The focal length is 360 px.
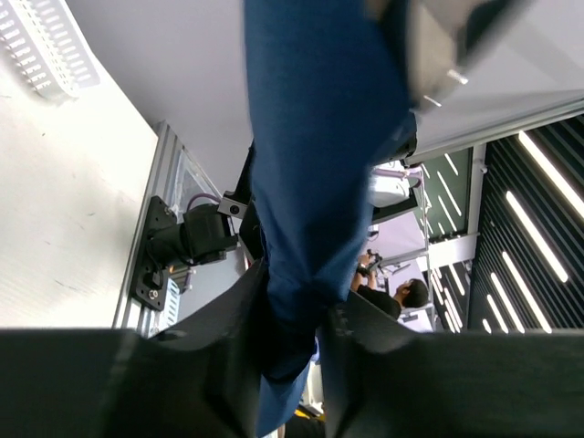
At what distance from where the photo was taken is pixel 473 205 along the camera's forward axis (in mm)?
3760

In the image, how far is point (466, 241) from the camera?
384.3 cm

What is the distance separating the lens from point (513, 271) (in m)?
3.46

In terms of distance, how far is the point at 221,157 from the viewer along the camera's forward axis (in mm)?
842

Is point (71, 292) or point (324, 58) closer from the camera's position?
point (324, 58)

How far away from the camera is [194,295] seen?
26.21 inches

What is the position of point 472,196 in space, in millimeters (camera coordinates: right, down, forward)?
(1879, -292, 3733)

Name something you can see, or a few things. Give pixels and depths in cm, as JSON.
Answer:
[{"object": "napkin", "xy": [319, 137], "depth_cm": 7.1}]

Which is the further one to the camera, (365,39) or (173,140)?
(173,140)

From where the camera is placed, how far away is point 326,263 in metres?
0.09

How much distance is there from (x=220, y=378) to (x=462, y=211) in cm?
414.3

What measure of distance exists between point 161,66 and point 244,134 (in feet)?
0.71

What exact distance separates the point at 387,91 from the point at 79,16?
0.71 m

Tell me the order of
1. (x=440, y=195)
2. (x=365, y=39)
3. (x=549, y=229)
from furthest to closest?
(x=440, y=195) > (x=549, y=229) > (x=365, y=39)

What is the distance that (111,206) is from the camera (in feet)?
1.70

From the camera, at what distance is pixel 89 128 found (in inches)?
20.38

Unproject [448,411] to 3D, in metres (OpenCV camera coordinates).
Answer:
(0.013, 0.015, 0.029)
